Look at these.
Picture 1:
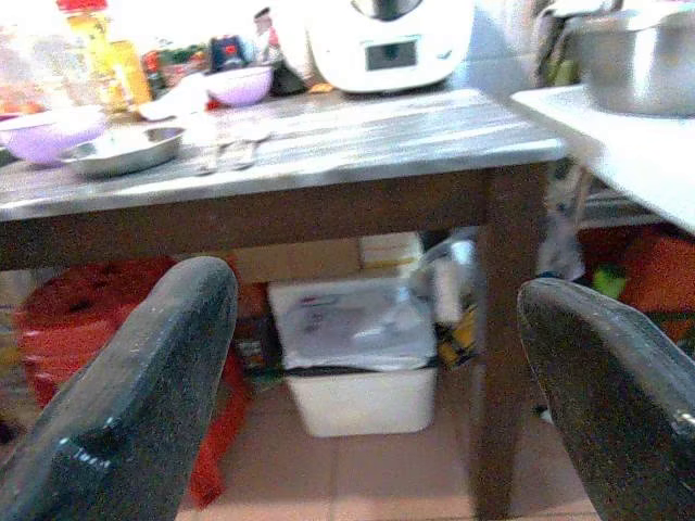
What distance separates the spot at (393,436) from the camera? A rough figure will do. 102 cm.
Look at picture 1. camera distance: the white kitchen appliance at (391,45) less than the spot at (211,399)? No.
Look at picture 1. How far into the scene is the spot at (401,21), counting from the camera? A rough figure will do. 79 cm.
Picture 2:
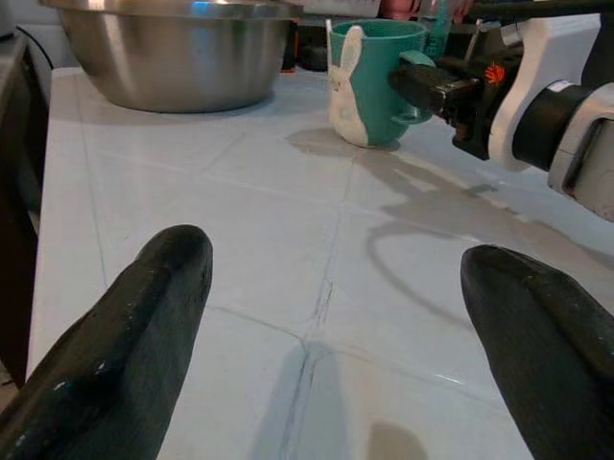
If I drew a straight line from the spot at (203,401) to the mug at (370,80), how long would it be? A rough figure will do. 26 cm.
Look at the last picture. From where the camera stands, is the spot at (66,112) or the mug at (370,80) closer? The mug at (370,80).
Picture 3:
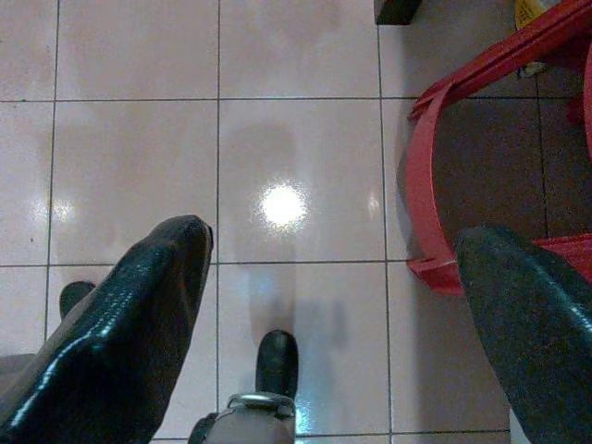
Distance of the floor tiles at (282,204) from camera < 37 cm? No.
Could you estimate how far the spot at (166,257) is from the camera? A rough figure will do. 7 cm.
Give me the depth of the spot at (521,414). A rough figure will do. 8 cm.
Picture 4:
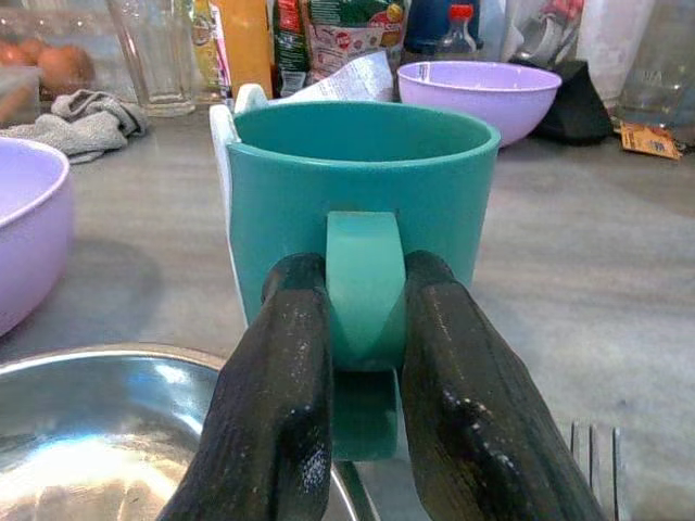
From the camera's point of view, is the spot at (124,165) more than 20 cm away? Yes.
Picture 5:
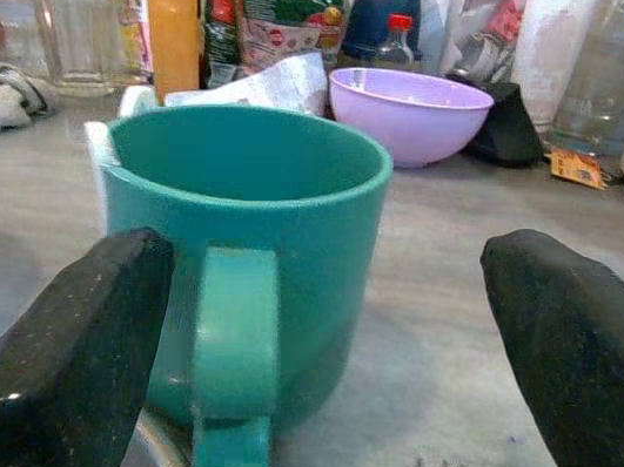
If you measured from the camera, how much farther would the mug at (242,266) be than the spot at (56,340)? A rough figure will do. 4 cm.
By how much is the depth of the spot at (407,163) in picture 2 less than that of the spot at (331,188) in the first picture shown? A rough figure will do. 15 cm.
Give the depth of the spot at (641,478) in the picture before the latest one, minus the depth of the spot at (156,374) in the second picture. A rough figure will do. 7 cm.
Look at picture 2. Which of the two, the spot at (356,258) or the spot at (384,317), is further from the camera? The spot at (356,258).
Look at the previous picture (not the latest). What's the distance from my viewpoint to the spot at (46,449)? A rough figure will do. 14 cm.
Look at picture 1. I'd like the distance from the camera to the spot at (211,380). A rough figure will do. 9 cm.
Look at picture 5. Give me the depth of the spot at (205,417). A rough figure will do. 9 cm.
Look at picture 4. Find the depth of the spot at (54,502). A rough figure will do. 13 cm.
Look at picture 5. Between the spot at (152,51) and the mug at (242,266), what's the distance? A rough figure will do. 38 cm.
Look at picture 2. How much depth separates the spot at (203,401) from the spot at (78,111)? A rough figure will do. 26 cm.
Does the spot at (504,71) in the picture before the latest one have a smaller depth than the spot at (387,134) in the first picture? Yes.
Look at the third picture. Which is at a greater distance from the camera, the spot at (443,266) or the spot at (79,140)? The spot at (79,140).
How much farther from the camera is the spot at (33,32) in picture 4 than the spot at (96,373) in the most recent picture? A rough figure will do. 50 cm.
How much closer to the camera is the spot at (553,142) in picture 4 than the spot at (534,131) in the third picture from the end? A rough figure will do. 25 cm.
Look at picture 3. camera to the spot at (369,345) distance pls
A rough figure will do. 65 cm.
